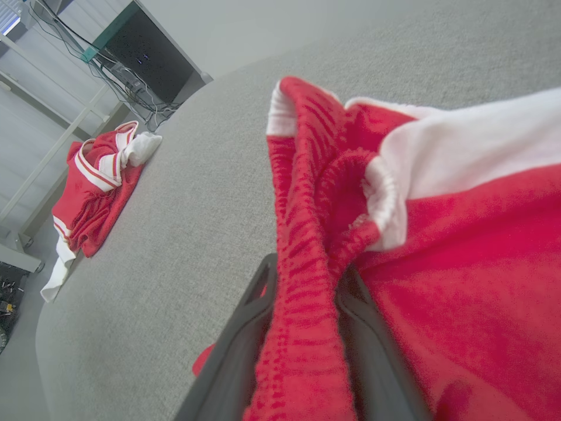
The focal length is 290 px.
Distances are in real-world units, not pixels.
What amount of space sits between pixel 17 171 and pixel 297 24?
256.4 centimetres

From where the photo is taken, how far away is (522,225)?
86 mm

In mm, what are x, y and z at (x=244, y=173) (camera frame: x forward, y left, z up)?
(228, 28, 28)

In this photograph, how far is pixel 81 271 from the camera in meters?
0.343

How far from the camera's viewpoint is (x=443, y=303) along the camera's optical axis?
87 mm

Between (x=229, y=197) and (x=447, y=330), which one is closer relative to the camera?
(x=447, y=330)

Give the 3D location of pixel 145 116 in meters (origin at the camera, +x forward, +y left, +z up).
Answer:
(2.075, 0.924, 0.641)

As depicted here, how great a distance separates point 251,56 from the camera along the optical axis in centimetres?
84.8

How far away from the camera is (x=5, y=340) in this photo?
5.324 feet

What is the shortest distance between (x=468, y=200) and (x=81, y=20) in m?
3.043

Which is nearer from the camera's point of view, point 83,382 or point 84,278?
point 83,382

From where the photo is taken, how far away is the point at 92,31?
2.321m

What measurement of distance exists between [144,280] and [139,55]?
199.2 cm

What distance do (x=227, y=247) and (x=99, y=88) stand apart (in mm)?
2945

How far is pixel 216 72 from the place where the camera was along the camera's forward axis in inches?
39.16

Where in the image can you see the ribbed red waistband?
(300, 234)

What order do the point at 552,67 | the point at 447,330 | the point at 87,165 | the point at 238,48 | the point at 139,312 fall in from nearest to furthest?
the point at 447,330
the point at 552,67
the point at 139,312
the point at 87,165
the point at 238,48

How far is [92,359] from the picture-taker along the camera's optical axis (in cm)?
22.9
